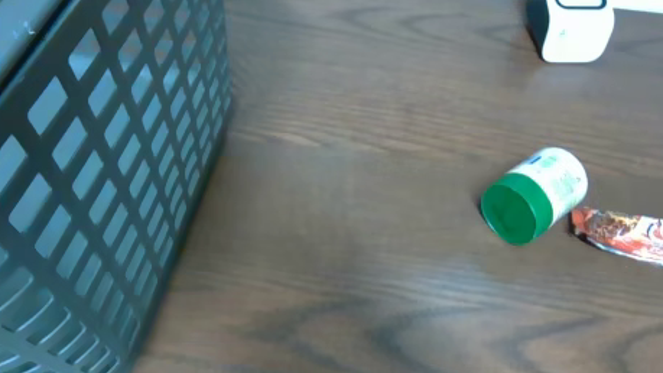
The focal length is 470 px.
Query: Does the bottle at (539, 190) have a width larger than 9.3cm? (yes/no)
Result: no
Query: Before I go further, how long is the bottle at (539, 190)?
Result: 10.2cm
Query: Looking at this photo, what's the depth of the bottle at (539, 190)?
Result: 42.0cm
